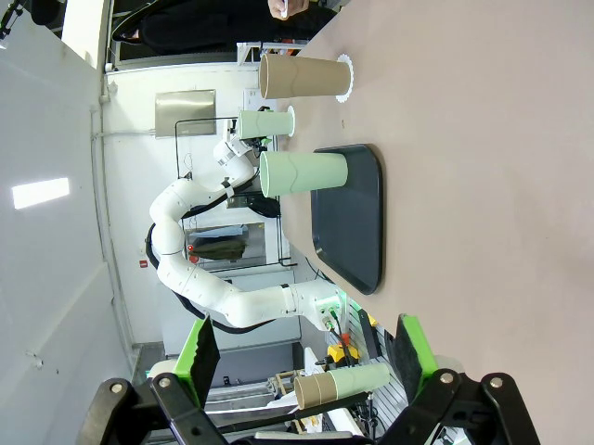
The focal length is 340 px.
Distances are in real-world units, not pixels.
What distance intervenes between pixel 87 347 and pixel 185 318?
160.7cm

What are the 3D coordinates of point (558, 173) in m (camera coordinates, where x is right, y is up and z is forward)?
(0.218, 0.051, 0.220)

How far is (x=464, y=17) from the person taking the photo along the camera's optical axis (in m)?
0.283

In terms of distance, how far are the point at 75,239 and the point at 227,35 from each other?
98.25 inches

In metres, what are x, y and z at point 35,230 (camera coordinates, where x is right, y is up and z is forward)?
(-2.157, 0.034, 2.162)

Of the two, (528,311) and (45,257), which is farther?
(45,257)

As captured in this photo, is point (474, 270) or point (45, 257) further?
point (45, 257)

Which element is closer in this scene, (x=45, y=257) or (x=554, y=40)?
(x=554, y=40)

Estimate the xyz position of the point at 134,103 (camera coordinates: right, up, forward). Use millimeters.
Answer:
(-2096, 1670, 3705)

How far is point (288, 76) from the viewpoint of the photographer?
53.0cm

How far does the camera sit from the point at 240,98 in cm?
408.4

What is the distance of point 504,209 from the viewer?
28.8 cm

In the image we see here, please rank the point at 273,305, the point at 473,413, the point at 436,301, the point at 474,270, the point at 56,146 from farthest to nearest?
the point at 56,146
the point at 273,305
the point at 436,301
the point at 474,270
the point at 473,413

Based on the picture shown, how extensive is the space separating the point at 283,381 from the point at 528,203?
3.837 metres

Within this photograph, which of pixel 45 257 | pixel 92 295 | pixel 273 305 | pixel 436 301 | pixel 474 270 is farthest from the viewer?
pixel 92 295

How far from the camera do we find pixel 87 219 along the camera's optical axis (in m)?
3.296

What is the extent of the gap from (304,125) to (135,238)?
3856mm

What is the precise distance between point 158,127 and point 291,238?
11.572 ft

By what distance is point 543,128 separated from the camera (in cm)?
22.7

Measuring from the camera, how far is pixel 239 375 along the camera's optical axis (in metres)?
5.189

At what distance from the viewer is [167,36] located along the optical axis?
190.1 cm

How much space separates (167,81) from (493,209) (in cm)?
438.7

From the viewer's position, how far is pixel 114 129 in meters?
3.701
